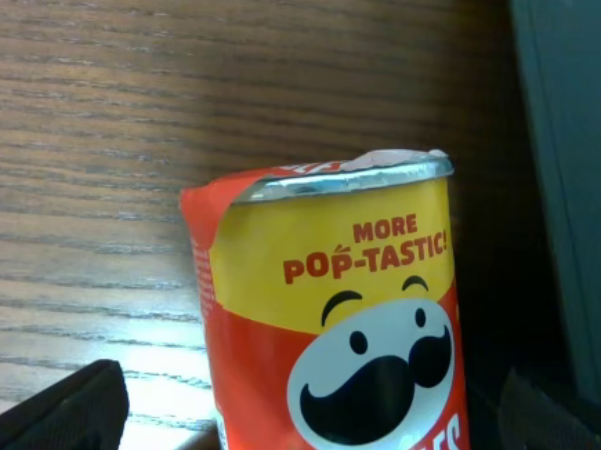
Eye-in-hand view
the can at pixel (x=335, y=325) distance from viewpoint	0.088 m
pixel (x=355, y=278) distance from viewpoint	0.088 m
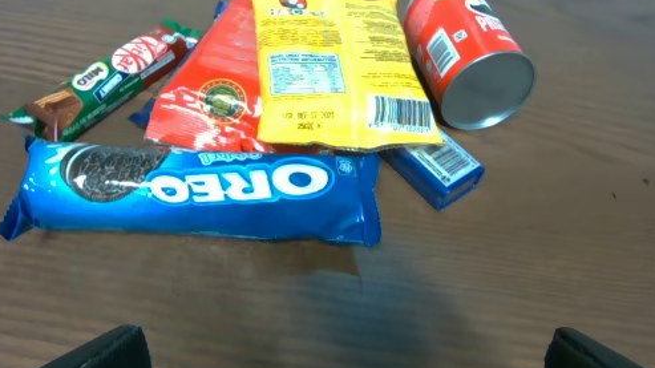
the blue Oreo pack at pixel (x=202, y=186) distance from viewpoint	0.214 m
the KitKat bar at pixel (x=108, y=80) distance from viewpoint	0.282 m
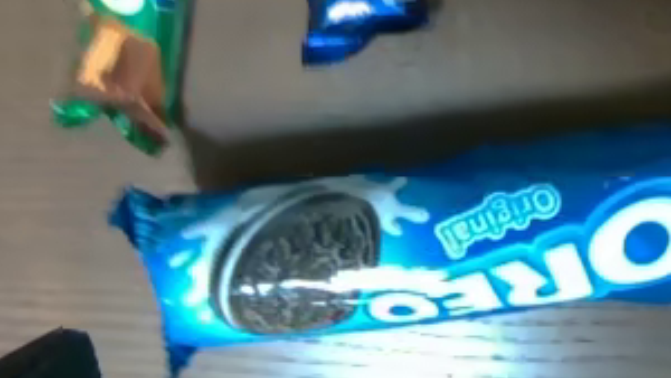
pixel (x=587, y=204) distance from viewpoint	0.176 m
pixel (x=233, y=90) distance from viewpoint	0.230 m
